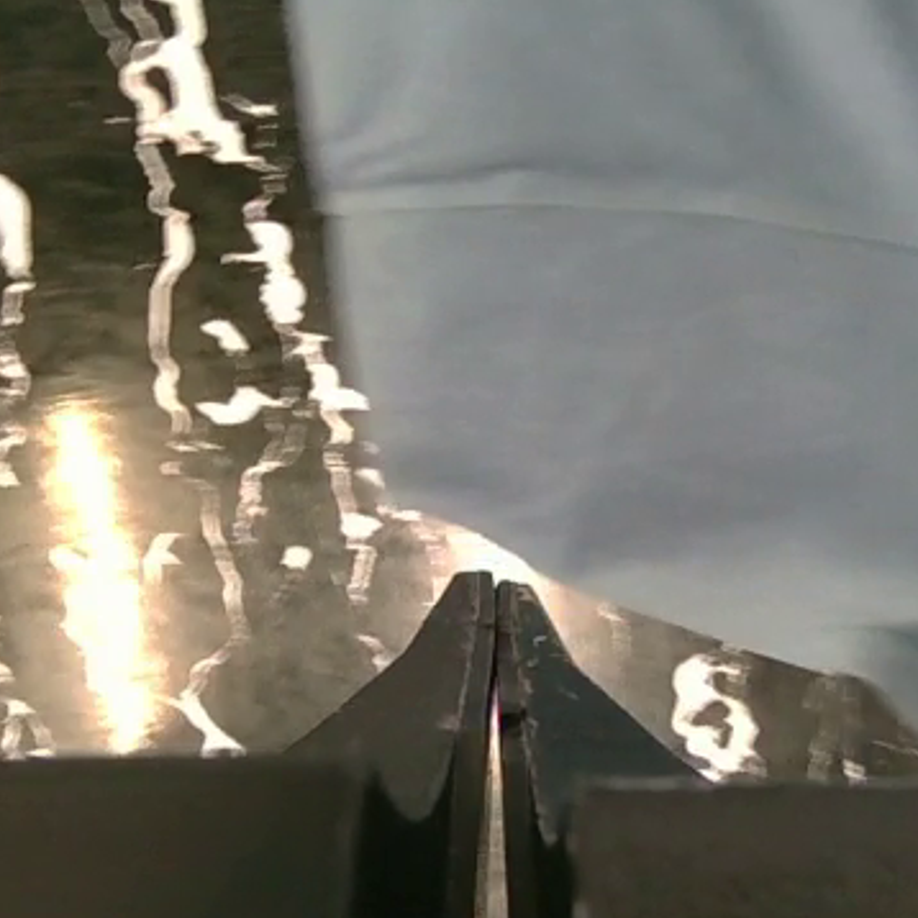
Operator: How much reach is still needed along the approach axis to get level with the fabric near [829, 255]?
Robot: 172 millimetres
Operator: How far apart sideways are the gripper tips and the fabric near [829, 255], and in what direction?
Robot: right 100 millimetres
